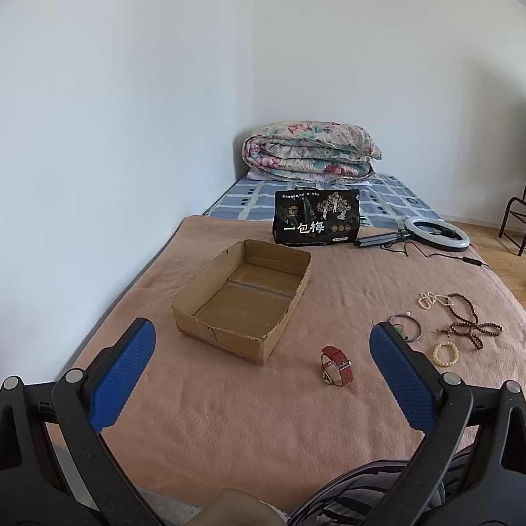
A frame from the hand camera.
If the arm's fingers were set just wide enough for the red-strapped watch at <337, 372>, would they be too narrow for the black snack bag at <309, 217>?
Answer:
yes
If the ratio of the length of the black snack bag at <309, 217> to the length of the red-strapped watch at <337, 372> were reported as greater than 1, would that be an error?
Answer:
no
